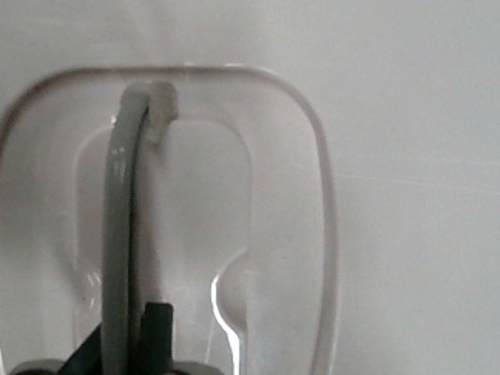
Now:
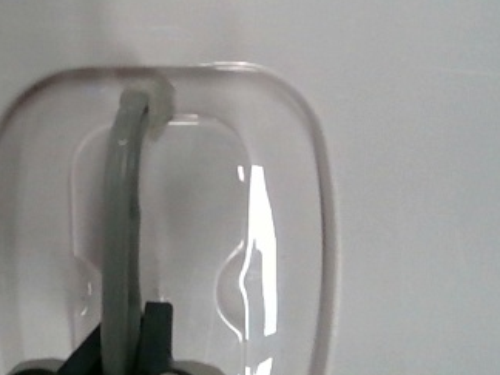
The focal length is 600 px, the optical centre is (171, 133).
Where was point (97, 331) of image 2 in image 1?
on the gripper
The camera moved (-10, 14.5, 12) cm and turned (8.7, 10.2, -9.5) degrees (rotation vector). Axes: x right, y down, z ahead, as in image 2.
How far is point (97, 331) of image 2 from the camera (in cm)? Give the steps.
In image 1: it moves with the camera, so can't triangulate
Depth by eye ≈ 14.5 cm
